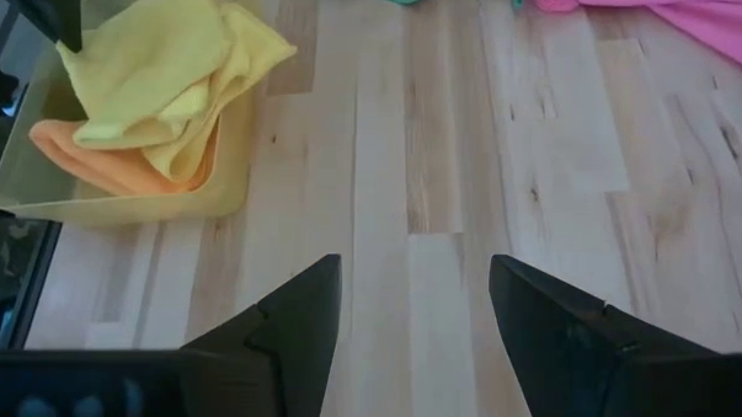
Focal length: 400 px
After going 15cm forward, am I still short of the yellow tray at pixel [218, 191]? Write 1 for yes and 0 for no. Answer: 1
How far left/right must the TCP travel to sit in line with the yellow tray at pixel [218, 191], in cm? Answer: Left: 13.4cm
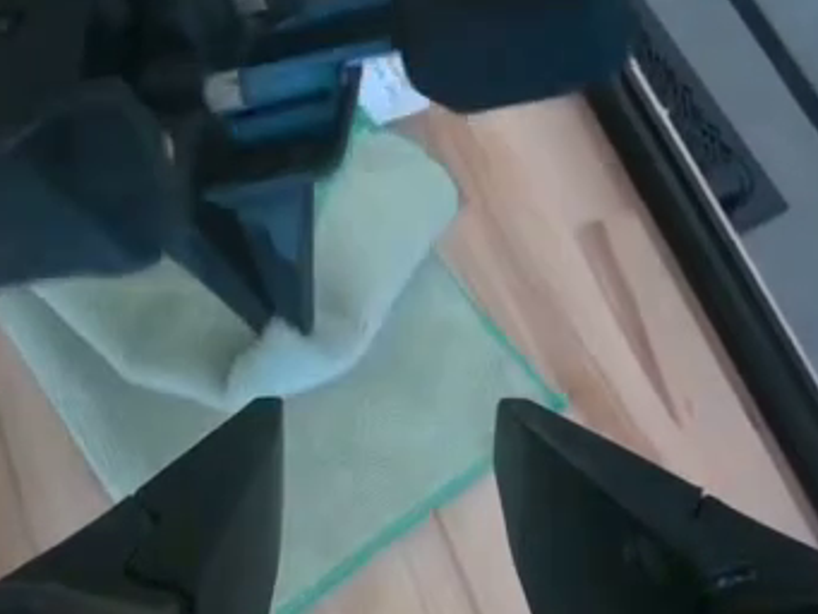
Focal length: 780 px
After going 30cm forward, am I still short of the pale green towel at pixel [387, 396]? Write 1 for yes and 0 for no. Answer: 0
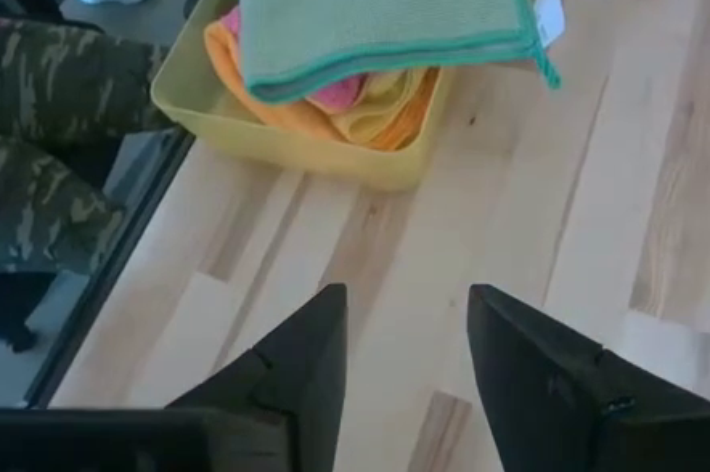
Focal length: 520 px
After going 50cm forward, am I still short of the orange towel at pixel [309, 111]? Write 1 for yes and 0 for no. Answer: 0
